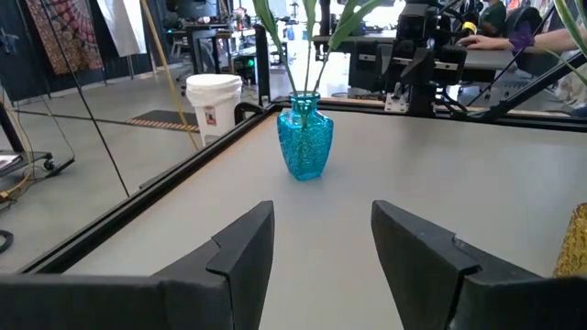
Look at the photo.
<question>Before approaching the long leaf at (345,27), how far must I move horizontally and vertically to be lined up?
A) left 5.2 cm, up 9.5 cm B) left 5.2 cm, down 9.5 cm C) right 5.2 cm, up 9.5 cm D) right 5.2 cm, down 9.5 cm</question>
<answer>C)</answer>
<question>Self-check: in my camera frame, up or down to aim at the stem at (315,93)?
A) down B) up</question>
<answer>B)</answer>
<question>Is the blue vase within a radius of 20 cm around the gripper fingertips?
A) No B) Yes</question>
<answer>A)</answer>
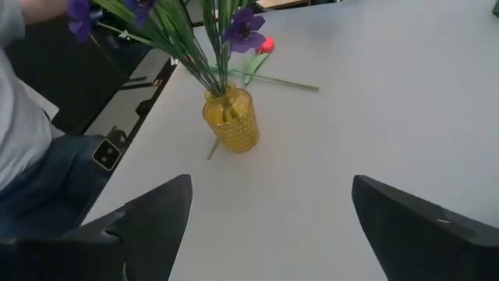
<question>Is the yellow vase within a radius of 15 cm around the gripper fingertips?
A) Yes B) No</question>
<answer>B)</answer>
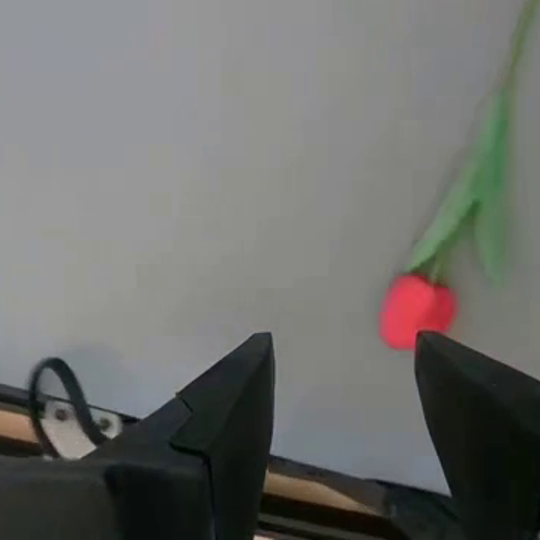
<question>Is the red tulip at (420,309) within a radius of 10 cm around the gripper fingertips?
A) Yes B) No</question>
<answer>B)</answer>
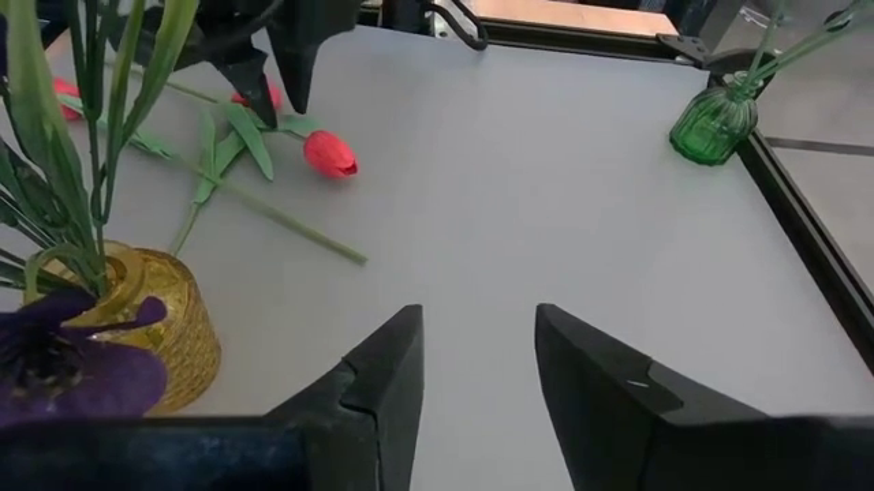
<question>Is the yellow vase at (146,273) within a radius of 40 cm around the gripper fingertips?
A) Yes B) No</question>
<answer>A)</answer>
